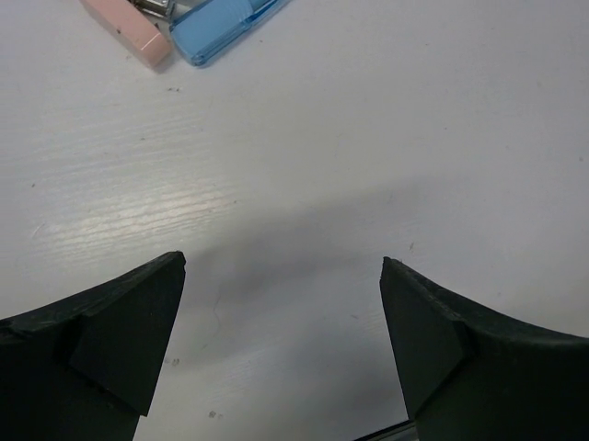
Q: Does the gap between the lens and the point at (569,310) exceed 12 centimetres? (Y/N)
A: Y
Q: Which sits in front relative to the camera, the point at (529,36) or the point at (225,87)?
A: the point at (225,87)
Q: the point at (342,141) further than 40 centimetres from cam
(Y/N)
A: N
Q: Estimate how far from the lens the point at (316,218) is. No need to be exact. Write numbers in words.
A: twenty-three centimetres
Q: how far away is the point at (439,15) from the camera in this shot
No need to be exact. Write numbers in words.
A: twenty-four centimetres
